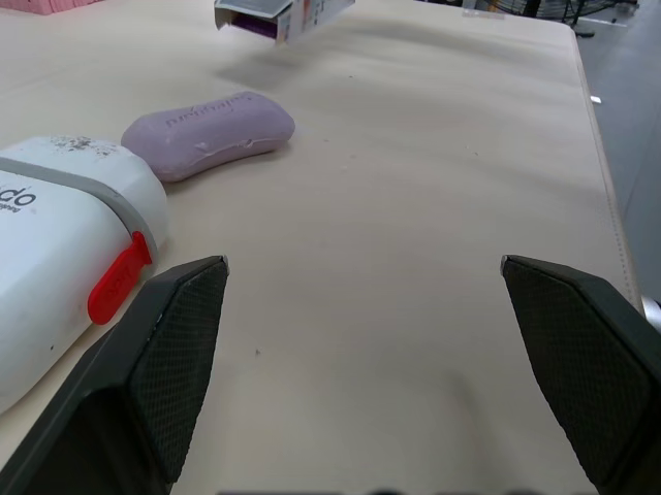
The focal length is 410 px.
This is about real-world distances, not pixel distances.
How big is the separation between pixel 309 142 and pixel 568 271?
0.552ft

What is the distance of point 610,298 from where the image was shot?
70 mm

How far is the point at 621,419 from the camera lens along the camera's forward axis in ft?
0.203

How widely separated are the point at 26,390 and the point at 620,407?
133 mm

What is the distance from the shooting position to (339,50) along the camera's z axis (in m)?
0.379

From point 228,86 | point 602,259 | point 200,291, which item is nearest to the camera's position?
point 200,291

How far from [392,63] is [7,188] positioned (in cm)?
31.3

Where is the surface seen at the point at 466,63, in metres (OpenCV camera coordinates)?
(0.124, -0.168, 0.372)

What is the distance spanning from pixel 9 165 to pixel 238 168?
9.0 centimetres

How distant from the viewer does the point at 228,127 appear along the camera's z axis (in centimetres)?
19.9

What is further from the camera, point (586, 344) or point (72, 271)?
point (72, 271)

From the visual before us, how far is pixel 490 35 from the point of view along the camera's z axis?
0.467 meters

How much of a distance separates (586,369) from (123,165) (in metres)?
0.151

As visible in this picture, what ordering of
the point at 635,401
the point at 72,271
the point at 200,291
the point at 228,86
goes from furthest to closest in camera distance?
1. the point at 228,86
2. the point at 72,271
3. the point at 200,291
4. the point at 635,401

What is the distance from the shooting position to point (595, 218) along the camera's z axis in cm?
18.8

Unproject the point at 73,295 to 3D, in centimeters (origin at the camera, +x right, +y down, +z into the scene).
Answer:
(-7.3, 1.4, 11.3)

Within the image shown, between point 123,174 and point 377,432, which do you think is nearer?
point 377,432

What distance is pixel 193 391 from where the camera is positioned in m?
0.077

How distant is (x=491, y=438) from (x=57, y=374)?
119 millimetres

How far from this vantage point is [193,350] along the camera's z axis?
7.7 centimetres

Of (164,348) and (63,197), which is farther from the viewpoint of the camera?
(63,197)

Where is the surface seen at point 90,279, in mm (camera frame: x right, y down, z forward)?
(-72, 10, 119)

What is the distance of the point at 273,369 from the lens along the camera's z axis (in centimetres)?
11.4
